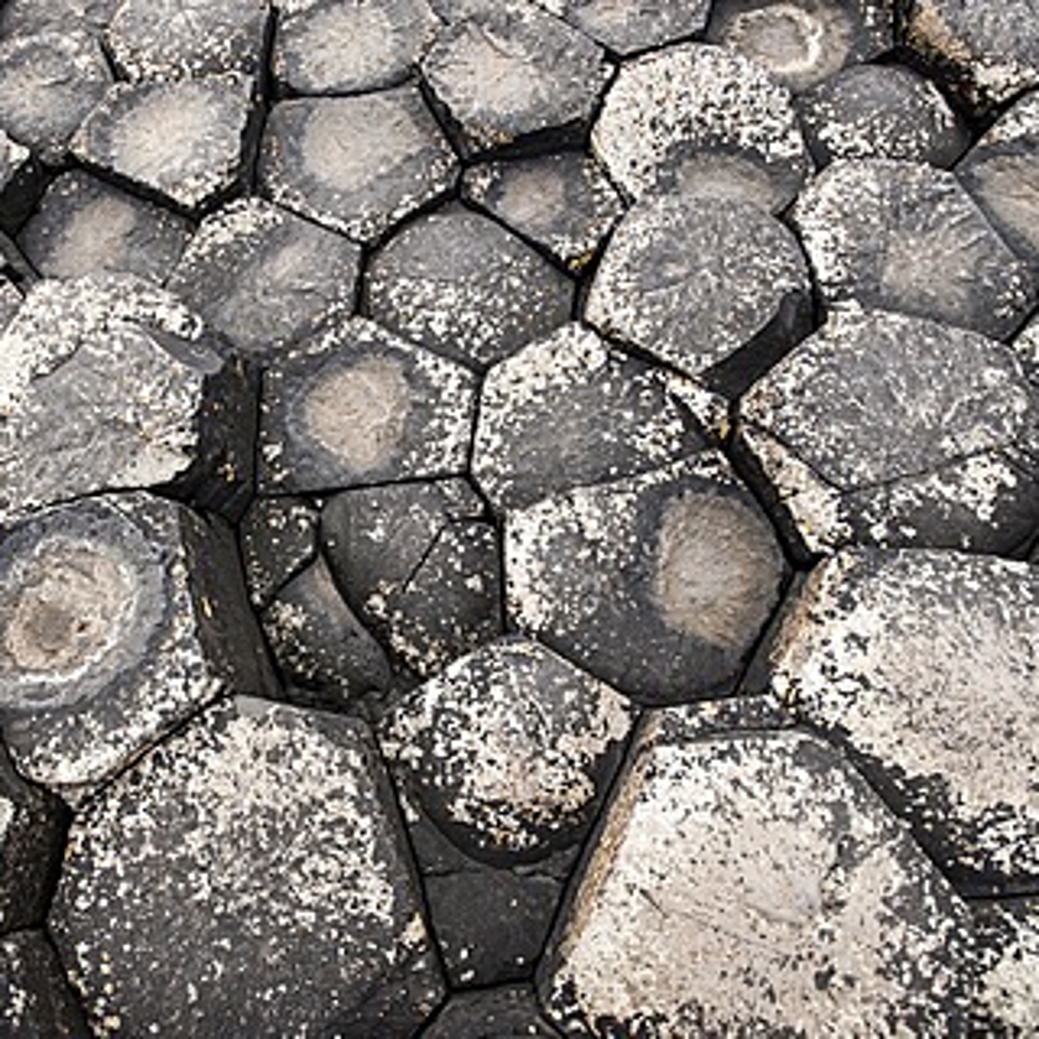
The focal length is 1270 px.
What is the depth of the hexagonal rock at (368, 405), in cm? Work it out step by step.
Endpoints: (261, 406), (474, 405)
Physical size: about 24.1 cm
Size in pixels = sqrt((474 - 261)^2 + (406 - 405)^2) = 213 px
Depth = focal length * physical size / size in pixels = 1270 * 24.1 / 213 = 143.7 cm
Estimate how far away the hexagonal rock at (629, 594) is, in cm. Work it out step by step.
Endpoints: (506, 575), (788, 575)
Physical size: about 28.5 cm
Size in pixels = 788 - 506 = 282 px
Depth = focal length * physical size / size in pixels = 1270 * 28.5 / 282 = 128.4 cm
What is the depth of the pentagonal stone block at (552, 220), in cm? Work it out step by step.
Endpoints: (469, 169), (594, 259)
Physical size: about 19.0 cm
Size in pixels = sqrt((594 - 469)^2 + (259 - 169)^2) = 154 px
Depth = focal length * physical size / size in pixels = 1270 * 19.0 / 154 = 156.7 cm
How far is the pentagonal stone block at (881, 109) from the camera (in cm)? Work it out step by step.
Endpoints: (799, 117), (961, 121)
Physical size: about 20.2 cm
Size in pixels = sqrt((961 - 799)^2 + (121 - 117)^2) = 162 px
Depth = focal length * physical size / size in pixels = 1270 * 20.2 / 162 = 158.4 cm
